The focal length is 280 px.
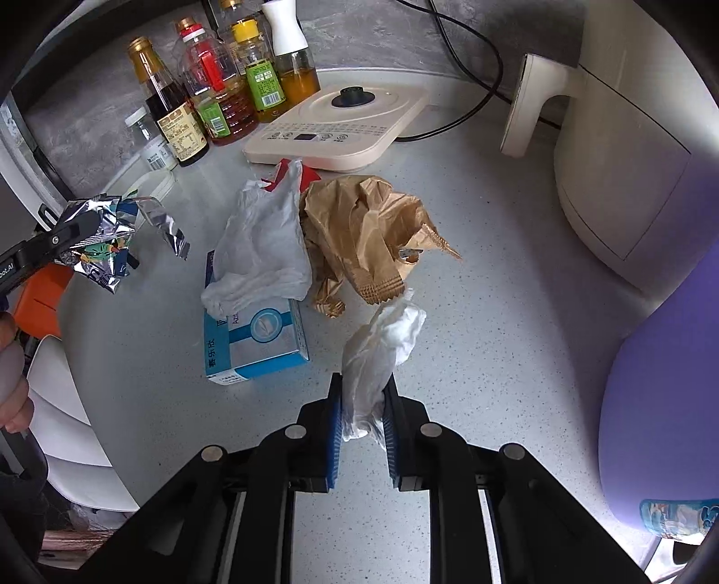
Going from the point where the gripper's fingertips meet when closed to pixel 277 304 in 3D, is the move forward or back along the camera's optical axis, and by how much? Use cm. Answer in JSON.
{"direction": "forward", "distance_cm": 3.3}

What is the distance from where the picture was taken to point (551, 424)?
0.126 meters

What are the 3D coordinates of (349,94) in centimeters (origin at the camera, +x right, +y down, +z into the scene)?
(-1.3, -27.0, 27.2)

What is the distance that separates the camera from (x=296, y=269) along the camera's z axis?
14.4cm

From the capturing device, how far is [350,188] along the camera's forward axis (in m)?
0.135

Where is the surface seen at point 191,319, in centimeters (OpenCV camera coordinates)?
(-13.7, 0.9, 19.7)

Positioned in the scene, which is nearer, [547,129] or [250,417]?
[250,417]

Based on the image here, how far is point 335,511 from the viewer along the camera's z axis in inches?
4.89

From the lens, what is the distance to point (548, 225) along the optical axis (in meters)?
0.190

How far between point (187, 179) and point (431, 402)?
413 millimetres

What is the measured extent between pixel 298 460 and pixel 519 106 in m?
0.276

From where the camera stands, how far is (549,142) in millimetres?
249

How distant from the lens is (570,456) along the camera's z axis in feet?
0.372

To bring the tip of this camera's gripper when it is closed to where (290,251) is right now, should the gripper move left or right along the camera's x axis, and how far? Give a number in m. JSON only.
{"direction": "left", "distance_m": 0.038}

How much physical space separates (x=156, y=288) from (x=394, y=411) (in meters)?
0.259

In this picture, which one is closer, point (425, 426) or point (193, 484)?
point (193, 484)

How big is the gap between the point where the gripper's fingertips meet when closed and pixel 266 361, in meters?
0.059

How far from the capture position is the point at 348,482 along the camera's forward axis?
0.132 m

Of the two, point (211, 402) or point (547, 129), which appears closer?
point (211, 402)

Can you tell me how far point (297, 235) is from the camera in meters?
0.143

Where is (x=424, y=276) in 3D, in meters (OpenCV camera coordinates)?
(0.045, -0.022, 0.184)

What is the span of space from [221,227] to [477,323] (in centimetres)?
24.2

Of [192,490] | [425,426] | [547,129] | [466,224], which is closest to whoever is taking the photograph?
[192,490]

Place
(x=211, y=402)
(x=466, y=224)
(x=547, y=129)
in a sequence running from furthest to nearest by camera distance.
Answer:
1. (x=547, y=129)
2. (x=466, y=224)
3. (x=211, y=402)

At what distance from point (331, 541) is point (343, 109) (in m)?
0.408

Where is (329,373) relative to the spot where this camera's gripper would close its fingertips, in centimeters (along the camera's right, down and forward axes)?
(-1.9, 0.3, 3.4)

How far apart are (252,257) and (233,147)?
30.8cm
